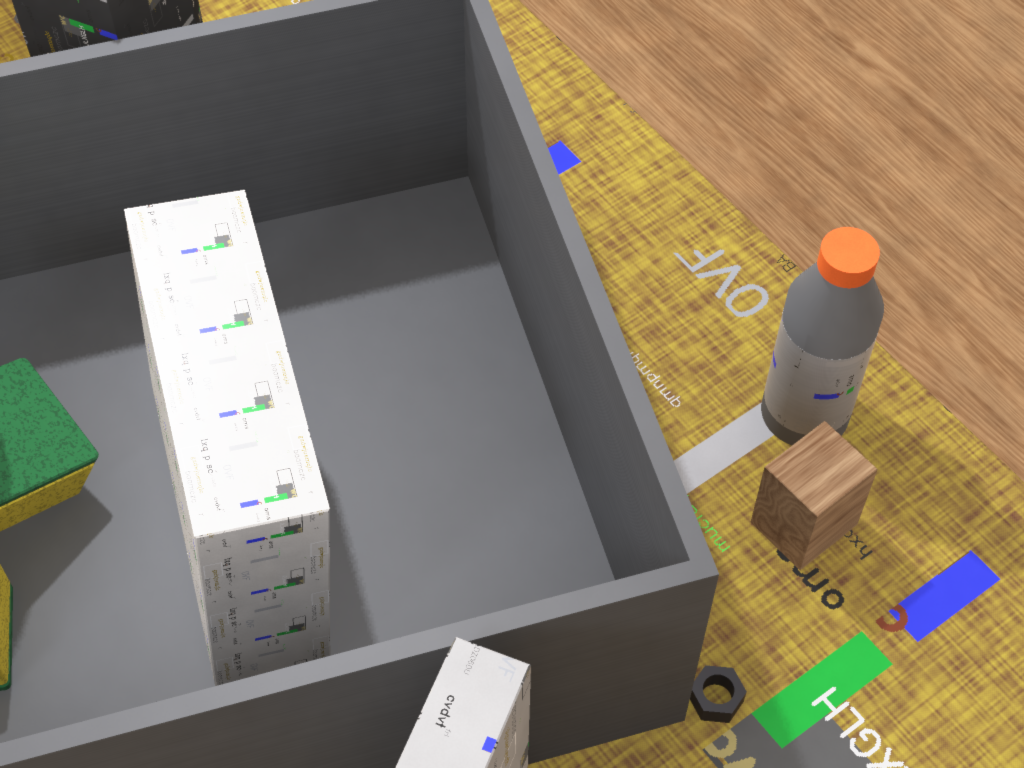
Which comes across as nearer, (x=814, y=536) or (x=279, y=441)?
(x=279, y=441)

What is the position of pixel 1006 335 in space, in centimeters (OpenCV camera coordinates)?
(59.7, -5.9, 202.7)

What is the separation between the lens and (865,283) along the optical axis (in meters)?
0.868

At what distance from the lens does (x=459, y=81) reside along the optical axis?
101.2 cm

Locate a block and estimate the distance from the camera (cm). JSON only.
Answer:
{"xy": [812, 494], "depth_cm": 89.0}

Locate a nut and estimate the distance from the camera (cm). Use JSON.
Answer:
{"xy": [723, 680], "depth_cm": 89.0}

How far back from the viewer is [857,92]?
2.244m

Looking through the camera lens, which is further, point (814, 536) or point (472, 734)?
point (814, 536)

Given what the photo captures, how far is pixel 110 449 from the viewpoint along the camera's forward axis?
3.192ft

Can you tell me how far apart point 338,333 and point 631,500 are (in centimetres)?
26.0

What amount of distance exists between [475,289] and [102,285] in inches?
9.08

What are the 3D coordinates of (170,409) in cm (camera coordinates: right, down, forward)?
(-16.1, 1.2, 79.3)

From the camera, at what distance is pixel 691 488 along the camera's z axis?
964 mm

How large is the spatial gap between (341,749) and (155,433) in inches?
10.75

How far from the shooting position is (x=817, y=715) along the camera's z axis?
88.8cm

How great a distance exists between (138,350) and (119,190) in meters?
0.096

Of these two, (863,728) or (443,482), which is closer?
(863,728)

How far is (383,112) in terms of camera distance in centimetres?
101.6

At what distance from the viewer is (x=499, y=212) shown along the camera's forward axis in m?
1.008
